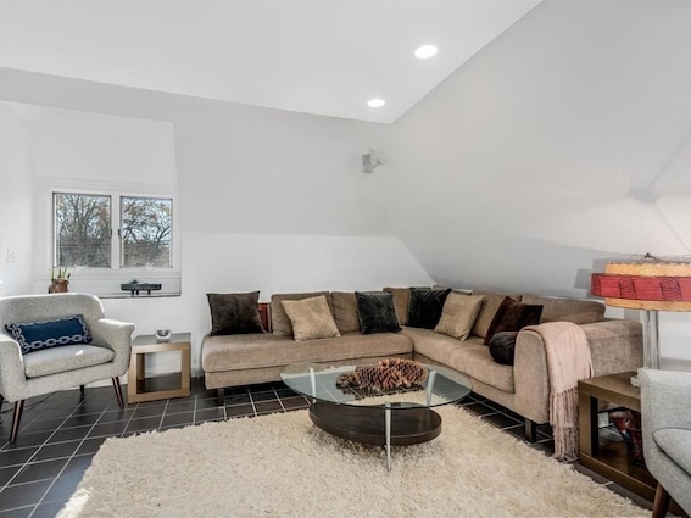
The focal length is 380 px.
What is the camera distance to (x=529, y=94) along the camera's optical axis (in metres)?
2.20

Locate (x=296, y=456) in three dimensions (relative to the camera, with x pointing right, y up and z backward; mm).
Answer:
(-291, -1182, -2284)

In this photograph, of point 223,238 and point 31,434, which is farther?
point 223,238

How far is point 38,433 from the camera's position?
8.79 ft

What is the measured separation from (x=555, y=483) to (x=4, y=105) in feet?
16.2

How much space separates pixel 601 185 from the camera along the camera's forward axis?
7.77 ft

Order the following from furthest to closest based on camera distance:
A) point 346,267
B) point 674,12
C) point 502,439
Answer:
1. point 346,267
2. point 502,439
3. point 674,12

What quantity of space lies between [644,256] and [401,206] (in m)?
2.22

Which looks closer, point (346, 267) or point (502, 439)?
point (502, 439)

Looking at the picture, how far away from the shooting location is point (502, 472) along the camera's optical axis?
2.09 m

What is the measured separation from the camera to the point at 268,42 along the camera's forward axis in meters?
1.81

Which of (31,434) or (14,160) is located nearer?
(31,434)

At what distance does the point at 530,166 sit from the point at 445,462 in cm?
198

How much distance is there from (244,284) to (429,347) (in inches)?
83.7

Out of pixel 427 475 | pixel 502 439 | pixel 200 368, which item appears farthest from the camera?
pixel 200 368

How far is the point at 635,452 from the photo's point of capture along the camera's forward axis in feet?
7.01

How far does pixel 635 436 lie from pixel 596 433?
0.20 meters

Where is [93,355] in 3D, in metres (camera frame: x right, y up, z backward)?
(-1.96, -0.75, -2.97)

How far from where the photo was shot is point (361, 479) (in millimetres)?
2032

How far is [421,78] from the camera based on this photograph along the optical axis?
218 cm

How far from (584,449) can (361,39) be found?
8.35ft

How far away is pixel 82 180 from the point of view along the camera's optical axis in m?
4.02

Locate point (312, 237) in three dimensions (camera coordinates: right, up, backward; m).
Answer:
(-0.39, 0.26, -4.53)
